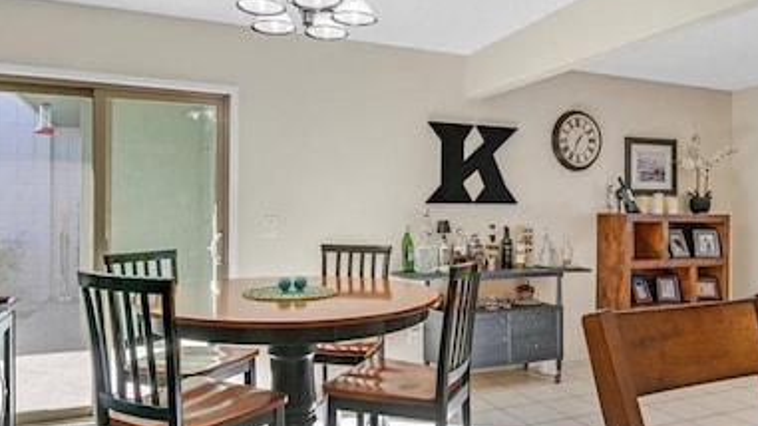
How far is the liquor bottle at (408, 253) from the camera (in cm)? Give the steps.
Edges: (407, 228), (408, 273)
True span ≈ 31.2 cm
Apparent span = sqrt((408 - 407)^2 + (273 - 228)^2) = 45 px
Focal length ≈ 610 px
Distance from the camera = focal length * true span / apparent span = 610 * 31.2 / 45 = 422.9 cm
